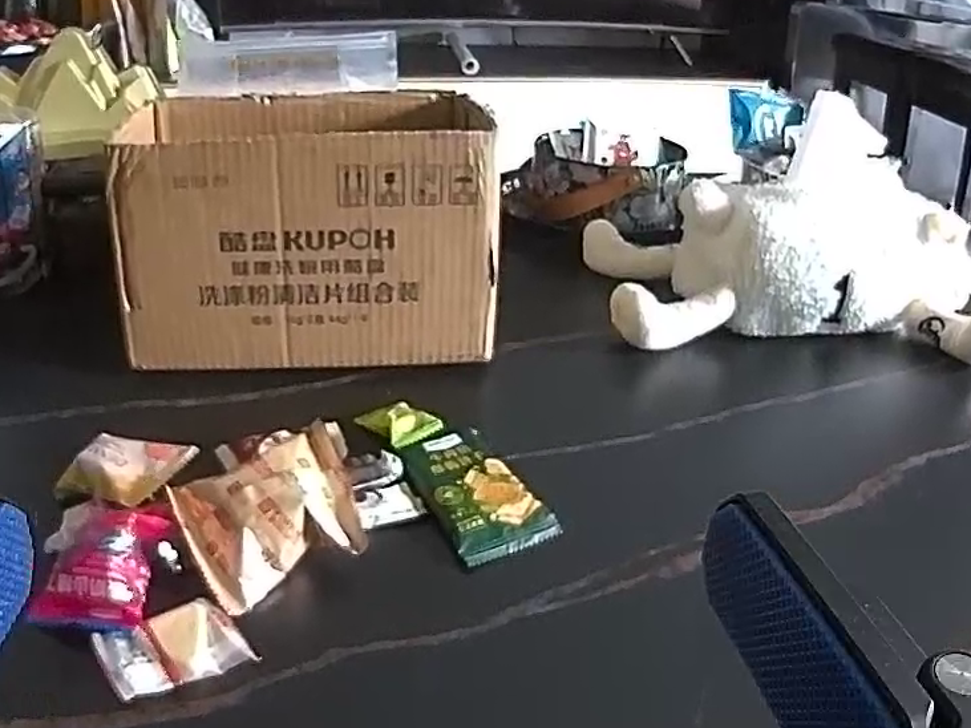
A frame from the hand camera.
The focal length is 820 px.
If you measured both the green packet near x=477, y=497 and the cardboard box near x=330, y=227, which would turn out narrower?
the green packet

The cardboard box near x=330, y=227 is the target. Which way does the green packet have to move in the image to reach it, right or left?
left

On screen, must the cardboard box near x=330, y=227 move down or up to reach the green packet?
down

